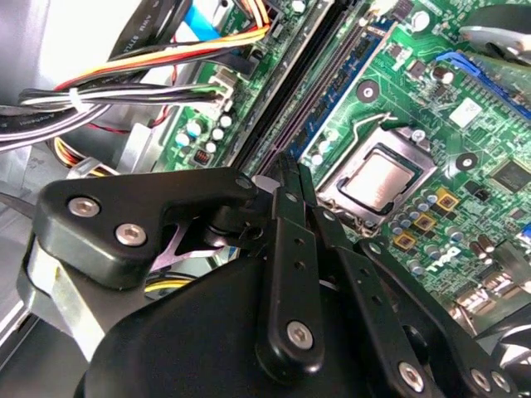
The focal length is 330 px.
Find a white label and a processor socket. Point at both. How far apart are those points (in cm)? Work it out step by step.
White label: at (469, 109), depth ≈ 17.5 cm
Processor socket: at (375, 178), depth ≈ 19.3 cm
Offset across the image ≈ 5.7 cm
Depth offset = 19.3 − 17.5 = 1.8 cm
Straight-line distance = √(offset across the image² + depth offset²) = √(5.7² + 1.8²) = 6.0 cm
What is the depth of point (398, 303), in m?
0.11
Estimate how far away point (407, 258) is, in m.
0.23
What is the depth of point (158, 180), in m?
0.10
